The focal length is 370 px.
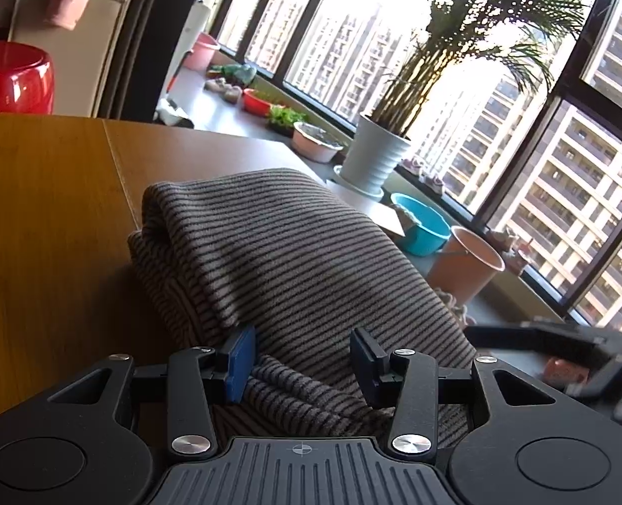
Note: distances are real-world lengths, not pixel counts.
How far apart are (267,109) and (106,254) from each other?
250.3 cm

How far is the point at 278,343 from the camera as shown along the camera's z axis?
0.145 metres

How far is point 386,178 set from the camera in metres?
2.001

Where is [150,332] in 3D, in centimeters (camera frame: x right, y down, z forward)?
(-8.7, 4.4, 18.8)

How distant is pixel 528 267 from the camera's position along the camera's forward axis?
1771mm

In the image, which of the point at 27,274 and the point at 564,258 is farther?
the point at 564,258

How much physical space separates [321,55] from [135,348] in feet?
9.599

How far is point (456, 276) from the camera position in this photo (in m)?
1.557

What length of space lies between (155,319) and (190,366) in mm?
119

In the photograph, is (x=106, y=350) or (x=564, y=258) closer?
(x=106, y=350)

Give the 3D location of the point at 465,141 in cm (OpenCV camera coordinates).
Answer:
(87.7, -62.3, 193.4)

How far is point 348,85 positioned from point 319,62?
360 mm

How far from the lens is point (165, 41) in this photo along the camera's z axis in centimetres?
112.2

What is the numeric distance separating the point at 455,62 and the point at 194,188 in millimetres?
1961

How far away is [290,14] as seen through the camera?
277.0 centimetres

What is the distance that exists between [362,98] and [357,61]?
11.33 inches

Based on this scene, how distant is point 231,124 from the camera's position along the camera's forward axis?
2.238 metres

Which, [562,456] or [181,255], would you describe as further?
[181,255]

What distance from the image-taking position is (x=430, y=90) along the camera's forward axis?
5.778ft

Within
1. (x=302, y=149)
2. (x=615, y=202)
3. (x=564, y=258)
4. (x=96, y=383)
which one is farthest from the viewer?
(x=302, y=149)

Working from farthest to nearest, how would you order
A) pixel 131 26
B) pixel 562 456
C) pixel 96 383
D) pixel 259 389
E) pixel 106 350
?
pixel 131 26 > pixel 106 350 > pixel 259 389 > pixel 96 383 > pixel 562 456

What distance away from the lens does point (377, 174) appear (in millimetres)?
1957

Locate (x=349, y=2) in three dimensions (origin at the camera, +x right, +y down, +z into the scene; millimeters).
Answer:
(305, -1883, 2359)
